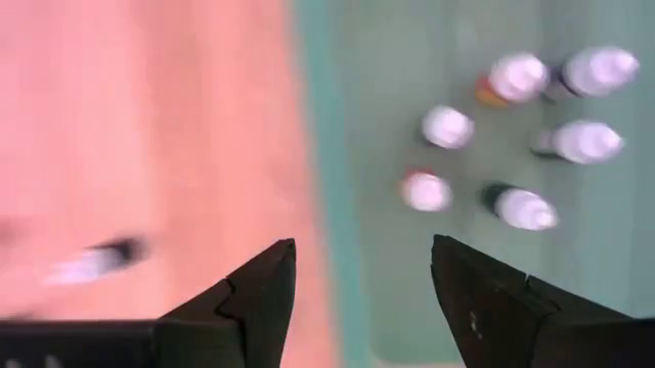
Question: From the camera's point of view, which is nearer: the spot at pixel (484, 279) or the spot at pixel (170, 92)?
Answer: spot at pixel (484, 279)

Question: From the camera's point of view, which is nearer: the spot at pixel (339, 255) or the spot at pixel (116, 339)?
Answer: spot at pixel (116, 339)

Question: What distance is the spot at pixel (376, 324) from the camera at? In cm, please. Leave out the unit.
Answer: 20.4

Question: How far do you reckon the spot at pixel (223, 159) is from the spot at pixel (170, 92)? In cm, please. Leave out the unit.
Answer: 5.3

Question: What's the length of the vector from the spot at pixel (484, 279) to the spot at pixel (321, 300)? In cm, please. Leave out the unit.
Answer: 14.8

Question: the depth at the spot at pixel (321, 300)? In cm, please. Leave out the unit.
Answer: 20.7

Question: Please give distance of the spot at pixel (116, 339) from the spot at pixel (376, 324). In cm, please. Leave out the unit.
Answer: 19.0

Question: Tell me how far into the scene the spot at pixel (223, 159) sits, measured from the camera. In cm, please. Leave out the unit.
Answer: 20.3

